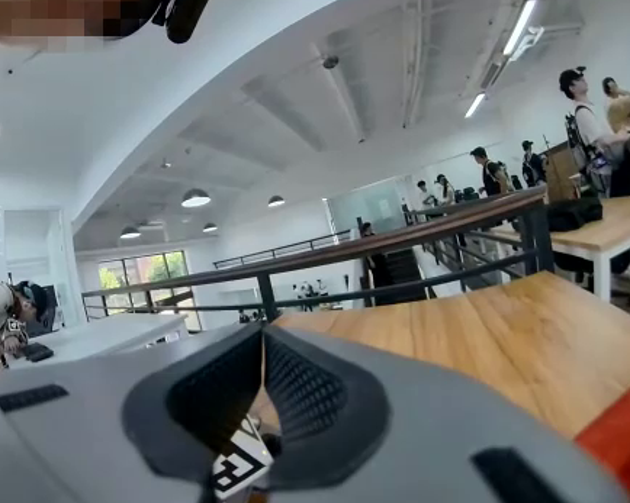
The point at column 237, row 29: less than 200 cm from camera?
Yes
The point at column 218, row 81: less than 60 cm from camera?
No
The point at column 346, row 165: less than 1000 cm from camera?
Yes
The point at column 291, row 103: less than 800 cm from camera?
Yes
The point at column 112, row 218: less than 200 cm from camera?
No
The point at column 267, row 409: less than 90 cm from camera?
Yes
